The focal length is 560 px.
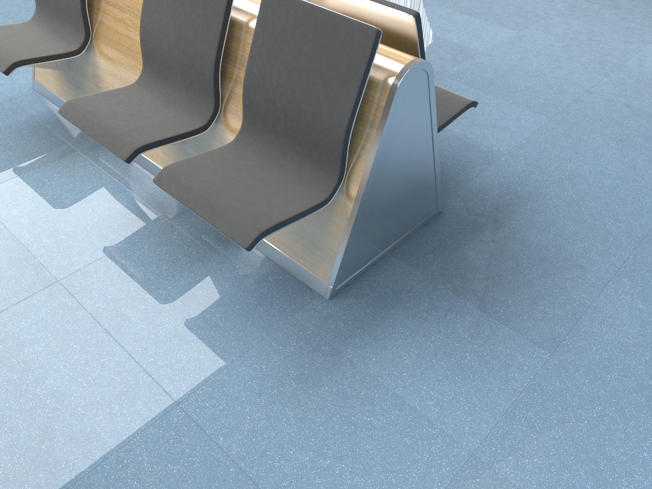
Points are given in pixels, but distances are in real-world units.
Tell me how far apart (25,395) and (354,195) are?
1.20 m

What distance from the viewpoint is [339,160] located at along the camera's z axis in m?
1.84

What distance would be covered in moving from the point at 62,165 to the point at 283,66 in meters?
1.33

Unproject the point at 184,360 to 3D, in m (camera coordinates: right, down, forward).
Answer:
(-0.46, 0.38, 1.84)

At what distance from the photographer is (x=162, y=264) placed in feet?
7.10

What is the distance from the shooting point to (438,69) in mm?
3507

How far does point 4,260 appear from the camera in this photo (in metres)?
2.16

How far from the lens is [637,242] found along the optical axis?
7.69 feet

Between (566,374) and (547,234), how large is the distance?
71cm

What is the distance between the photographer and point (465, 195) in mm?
2546

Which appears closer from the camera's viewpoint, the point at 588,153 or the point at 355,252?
the point at 355,252

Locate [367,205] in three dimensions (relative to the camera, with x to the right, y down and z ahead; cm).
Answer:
(14, -13, 194)

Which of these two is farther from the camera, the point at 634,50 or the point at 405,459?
the point at 634,50

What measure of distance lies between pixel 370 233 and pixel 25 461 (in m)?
1.28

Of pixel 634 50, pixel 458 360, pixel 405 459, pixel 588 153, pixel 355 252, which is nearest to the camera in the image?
pixel 405 459

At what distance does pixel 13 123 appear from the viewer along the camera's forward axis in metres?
2.88

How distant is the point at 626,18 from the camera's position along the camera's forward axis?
13.9 ft

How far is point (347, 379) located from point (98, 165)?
161cm

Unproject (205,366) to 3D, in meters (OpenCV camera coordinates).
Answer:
(-0.39, 0.39, 1.83)

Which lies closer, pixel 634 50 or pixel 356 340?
pixel 356 340

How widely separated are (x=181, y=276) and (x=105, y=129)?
0.61 metres

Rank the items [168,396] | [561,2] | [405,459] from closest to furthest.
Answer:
[405,459]
[168,396]
[561,2]

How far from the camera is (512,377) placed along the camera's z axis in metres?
1.83
